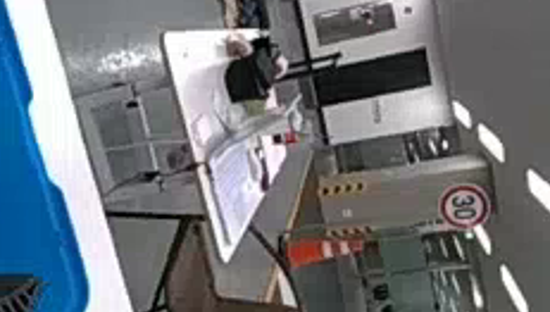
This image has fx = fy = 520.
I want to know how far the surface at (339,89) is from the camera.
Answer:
Roughly 390.1in.
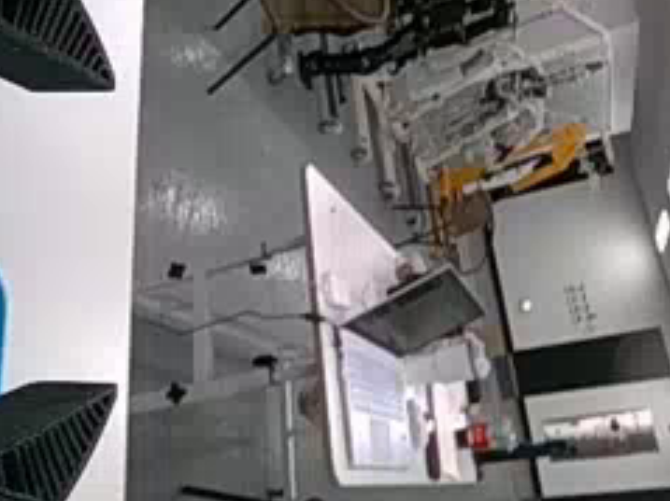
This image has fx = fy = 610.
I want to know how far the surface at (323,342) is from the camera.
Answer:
Roughly 41.2in.
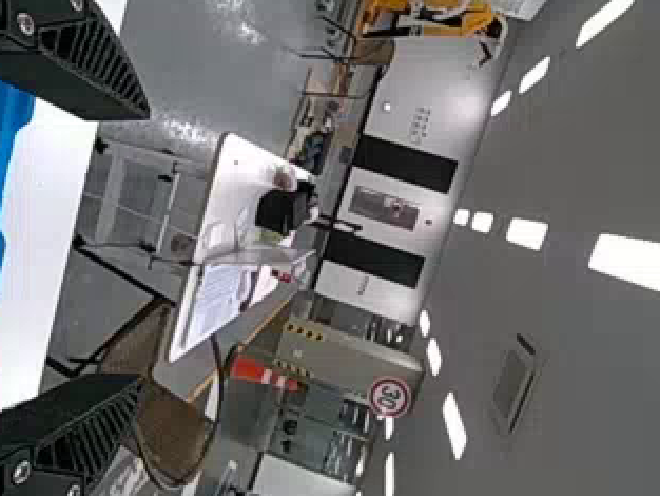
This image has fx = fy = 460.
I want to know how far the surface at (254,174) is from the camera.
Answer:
Roughly 54.0in.
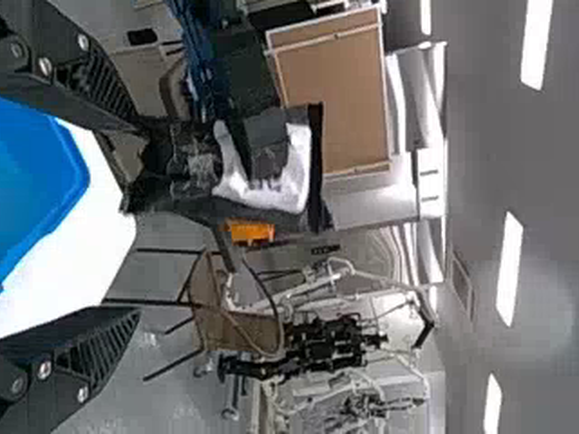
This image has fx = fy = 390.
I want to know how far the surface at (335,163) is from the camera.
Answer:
Roughly 149.8in.
